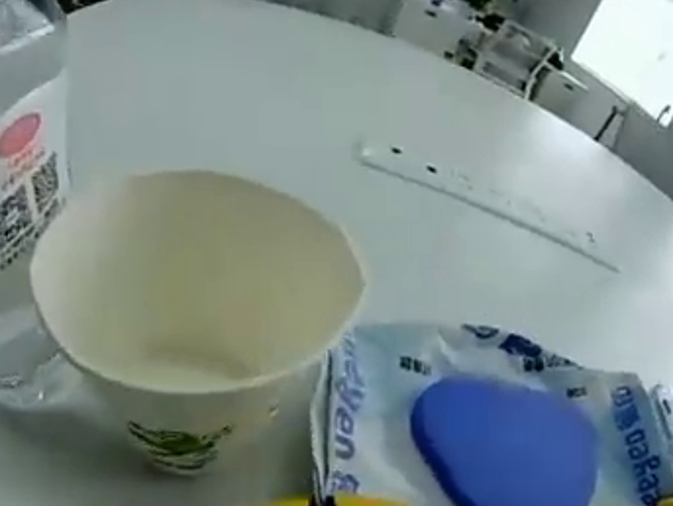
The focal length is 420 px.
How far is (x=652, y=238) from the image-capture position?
20.34 inches

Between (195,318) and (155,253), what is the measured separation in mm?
32

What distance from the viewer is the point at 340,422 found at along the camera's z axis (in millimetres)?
142

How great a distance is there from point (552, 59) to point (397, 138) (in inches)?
126.60

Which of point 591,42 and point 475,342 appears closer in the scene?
point 475,342

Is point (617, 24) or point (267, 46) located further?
point (617, 24)

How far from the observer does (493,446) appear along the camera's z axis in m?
0.149

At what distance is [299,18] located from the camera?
2.197 ft

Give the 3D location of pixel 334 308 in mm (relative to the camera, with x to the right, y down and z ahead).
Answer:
(0, 13, 96)

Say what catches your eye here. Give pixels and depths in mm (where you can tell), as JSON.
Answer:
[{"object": "clear pouch", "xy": [497, 455]}, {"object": "paper cup", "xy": [195, 308], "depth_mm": 129}]

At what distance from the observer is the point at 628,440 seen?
0.559ft

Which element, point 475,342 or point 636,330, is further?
point 636,330

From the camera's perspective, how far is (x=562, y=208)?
1.344 ft

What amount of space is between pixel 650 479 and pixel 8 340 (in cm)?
28.3

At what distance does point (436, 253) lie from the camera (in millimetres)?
258

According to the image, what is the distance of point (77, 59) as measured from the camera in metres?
0.332

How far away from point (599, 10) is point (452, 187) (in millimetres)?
4555

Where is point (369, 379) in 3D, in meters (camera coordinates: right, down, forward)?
(0.014, 0.051, 0.163)
